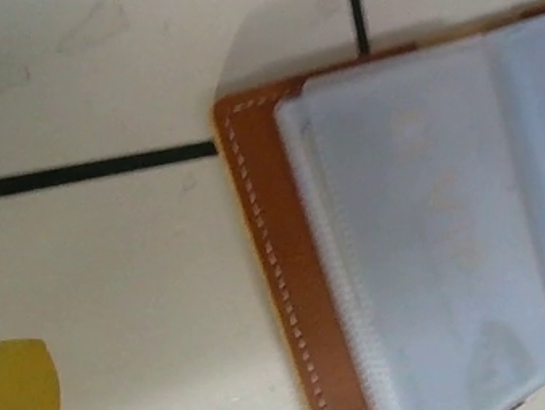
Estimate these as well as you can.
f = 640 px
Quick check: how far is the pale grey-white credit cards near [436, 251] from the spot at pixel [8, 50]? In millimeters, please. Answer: Just about 107 millimeters.
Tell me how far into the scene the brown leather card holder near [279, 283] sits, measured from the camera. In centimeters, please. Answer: Close to 15.0 centimeters.
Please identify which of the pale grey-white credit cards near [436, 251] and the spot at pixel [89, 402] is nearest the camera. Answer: The spot at pixel [89, 402], it seems.
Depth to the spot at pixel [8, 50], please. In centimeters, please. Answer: Roughly 13.1 centimeters.
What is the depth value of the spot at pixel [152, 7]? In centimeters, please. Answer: Around 14.1 centimeters.
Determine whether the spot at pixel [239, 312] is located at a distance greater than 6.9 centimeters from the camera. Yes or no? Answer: yes
